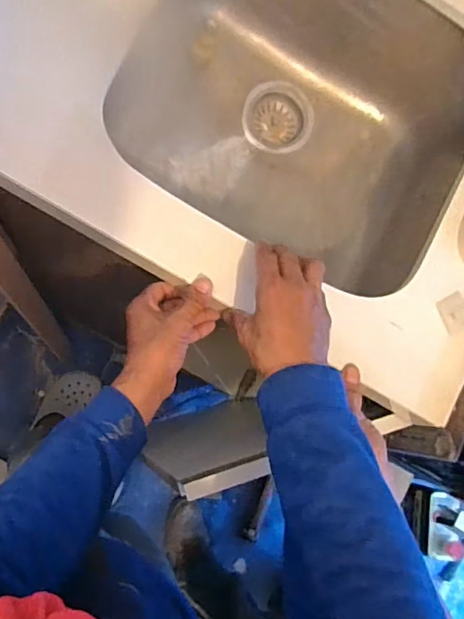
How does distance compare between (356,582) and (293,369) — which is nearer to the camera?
(356,582)

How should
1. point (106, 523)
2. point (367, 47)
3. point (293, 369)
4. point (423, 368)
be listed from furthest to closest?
point (367, 47)
point (106, 523)
point (423, 368)
point (293, 369)

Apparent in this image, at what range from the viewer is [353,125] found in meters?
0.905

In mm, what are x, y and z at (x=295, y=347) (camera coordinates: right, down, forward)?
(50, 38, 466)

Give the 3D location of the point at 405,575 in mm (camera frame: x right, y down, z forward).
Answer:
(112, 182, 352)

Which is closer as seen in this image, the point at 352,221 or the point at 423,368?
the point at 423,368

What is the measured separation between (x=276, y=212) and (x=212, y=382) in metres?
0.603

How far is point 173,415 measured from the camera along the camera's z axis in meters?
1.352

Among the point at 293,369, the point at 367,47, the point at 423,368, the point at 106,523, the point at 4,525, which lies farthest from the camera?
the point at 367,47

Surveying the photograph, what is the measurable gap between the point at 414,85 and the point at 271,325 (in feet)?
1.782

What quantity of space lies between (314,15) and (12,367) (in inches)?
38.71

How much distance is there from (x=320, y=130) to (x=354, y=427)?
23.59 inches

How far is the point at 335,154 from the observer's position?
89.1 cm

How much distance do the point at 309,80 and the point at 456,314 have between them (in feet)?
1.502

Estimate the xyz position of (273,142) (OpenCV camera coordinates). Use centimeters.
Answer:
(5.2, -25.6, 87.2)

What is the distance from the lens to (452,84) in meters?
0.798

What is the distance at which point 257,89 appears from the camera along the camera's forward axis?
851 mm

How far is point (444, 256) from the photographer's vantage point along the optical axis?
25.59 inches

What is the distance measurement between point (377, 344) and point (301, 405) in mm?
204

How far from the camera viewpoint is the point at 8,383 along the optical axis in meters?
1.233

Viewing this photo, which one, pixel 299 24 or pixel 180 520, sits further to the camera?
pixel 180 520

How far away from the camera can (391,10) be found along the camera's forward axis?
2.673 ft

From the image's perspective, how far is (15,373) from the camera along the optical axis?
4.065 feet
